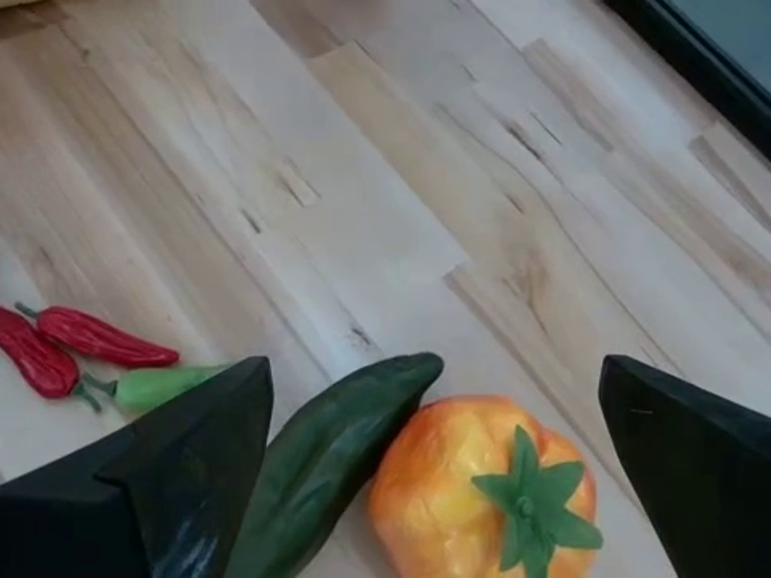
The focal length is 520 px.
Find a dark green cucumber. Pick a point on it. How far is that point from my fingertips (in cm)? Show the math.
Where the fingertips would meet: pixel (442, 380), depth ≈ 10.9 cm
Dark green cucumber: pixel (326, 450), depth ≈ 19.8 cm
Forward = object depth − fingertip depth = 19.8 − 10.9 = 8.9 cm
Right of the fingertips ≈ -3.5 cm
Down from the fingertips ≈ 4.2 cm
Straight-line distance = √(forward² + right² + down²) = √(8.9² + (-3.5)² + 4.2²) = 10.4 cm
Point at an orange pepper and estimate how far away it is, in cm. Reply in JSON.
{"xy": [437, 521], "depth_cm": 16.6}
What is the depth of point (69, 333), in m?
0.209
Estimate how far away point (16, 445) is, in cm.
20.1
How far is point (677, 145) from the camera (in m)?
0.338
